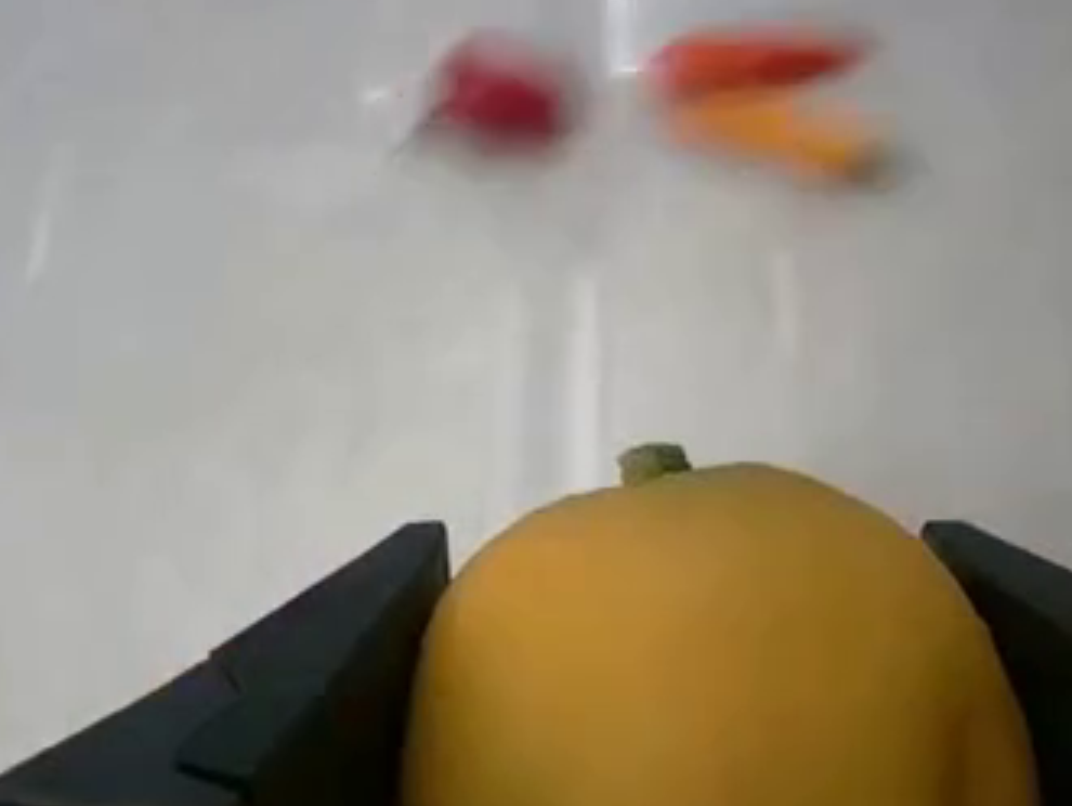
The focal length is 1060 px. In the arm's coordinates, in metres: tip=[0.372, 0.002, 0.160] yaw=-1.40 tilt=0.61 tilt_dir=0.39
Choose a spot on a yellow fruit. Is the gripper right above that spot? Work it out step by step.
Yellow fruit: pixel (726, 706)
Going straight down, the gripper lands at: (691, 591)
Error right in the image ≈ 0.004 m
Error up in the image ≈ -0.011 m
Image right, in the arm's axes = (cos(yaw), sin(yaw)) = (cos(-1.40), sin(-1.40)) = (0.170, -0.985)
Image up, in the arm's axes = (-sin(yaw), cos(yaw)) = (0.985, 0.170)
Move = error right × image right + error up × image up = 0.004 × (0.170, -0.985) + (-0.011) × (0.985, 0.170) = (-0.010, -0.006) m
New position = tip + move = (0.372, 0.002) + (-0.010, -0.006) = (0.362, -0.004) m
Distance to move = √((-0.010)² + (-0.006)²) = 0.012 m
Lined up (within 0.02 m)? 0.012 < 0.02, so yes
